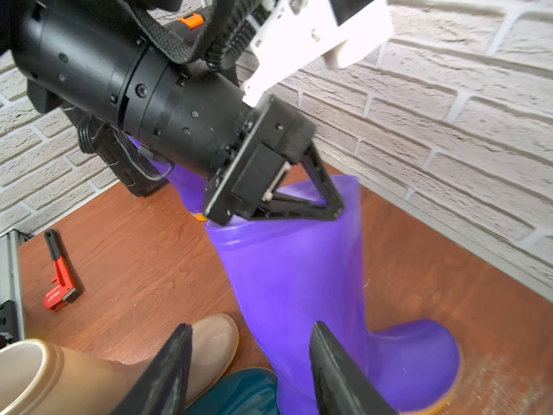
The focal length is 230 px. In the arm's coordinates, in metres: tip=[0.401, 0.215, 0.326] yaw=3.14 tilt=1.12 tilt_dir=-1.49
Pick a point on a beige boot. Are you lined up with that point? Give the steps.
Beige boot: at (36, 378)
Going straight down, the gripper lands at: (281, 371)
Offset right in the image ≈ -0.152 m
Offset up in the image ≈ -0.011 m
Image right, in the arm's axes = (cos(yaw), sin(yaw)) = (cos(3.14), sin(3.14)) = (-1.000, 0.002)
Image up, in the arm's axes = (-sin(yaw), cos(yaw)) = (-0.002, -1.000)
Move = offset right * image right + offset up * image up = -0.152 * (-1.000, 0.002) + (-0.011) * (-0.002, -1.000) = (0.152, 0.011) m
New position = tip + move = (0.401, 0.215) + (0.152, 0.011) = (0.553, 0.226) m
Length of the move = sqrt(0.152^2 + 0.011^2) = 0.152 m
Lined up (within 0.02 m)? 0.152 >= 0.02, so no
